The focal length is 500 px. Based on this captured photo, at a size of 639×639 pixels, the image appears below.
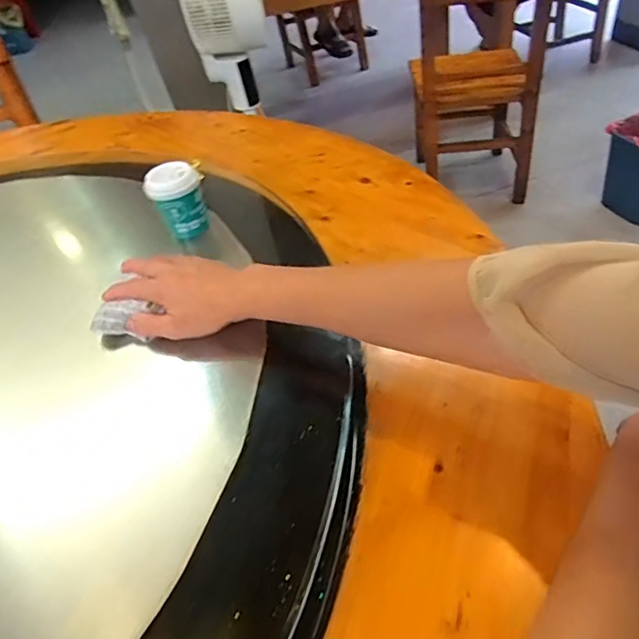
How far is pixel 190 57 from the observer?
1632mm

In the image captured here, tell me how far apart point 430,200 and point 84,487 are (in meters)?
2.14

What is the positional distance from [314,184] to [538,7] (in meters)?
2.07

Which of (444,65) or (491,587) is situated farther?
(444,65)

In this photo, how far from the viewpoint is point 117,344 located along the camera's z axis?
1.760ft

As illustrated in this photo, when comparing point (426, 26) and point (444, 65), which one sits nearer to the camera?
point (426, 26)

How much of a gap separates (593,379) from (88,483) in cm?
229.9

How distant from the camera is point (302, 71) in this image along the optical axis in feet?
8.66

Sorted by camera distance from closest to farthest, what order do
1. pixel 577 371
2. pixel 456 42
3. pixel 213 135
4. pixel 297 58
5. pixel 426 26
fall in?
pixel 577 371, pixel 213 135, pixel 426 26, pixel 456 42, pixel 297 58

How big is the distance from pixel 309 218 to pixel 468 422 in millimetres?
342

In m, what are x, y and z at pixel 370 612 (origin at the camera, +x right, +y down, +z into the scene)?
(0.037, 0.195, 0.361)

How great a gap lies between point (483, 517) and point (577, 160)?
5.768ft

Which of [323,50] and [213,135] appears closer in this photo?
[213,135]

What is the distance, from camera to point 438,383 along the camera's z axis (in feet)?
1.55

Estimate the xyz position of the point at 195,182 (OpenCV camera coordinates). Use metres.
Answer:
(-0.142, -0.160, 0.591)

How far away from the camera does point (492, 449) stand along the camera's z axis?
422 mm

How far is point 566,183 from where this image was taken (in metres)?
1.75

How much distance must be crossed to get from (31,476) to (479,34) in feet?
9.38

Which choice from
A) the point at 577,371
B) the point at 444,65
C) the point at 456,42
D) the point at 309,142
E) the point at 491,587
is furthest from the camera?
the point at 456,42

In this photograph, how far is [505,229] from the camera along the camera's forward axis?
164.1 cm

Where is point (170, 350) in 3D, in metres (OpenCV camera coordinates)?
(-0.141, 0.028, 0.513)

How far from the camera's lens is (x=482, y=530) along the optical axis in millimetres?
383

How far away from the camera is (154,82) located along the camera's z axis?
2199 mm
